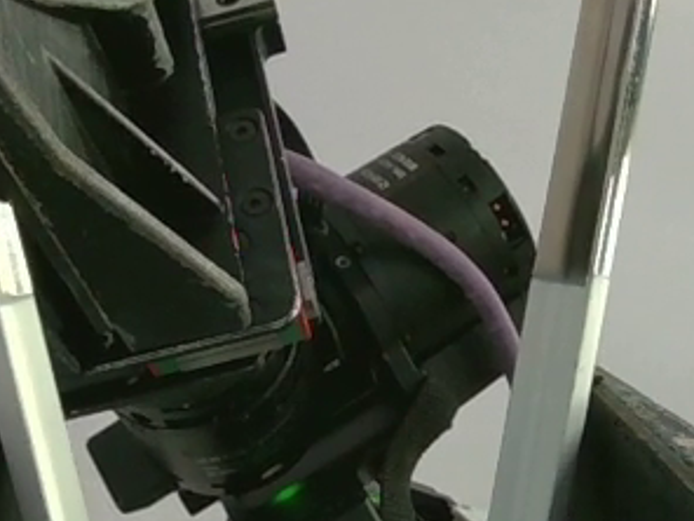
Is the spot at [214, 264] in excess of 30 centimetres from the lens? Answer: no
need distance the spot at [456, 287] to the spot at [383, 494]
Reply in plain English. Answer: Roughly 5.8 centimetres.
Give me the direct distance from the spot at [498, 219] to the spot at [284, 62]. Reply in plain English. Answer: roughly 37.8 centimetres
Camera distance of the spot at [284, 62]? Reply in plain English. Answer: That's 62.9 centimetres.
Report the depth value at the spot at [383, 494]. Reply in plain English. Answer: The spot at [383, 494] sits about 27.0 centimetres away.
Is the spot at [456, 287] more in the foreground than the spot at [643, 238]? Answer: yes
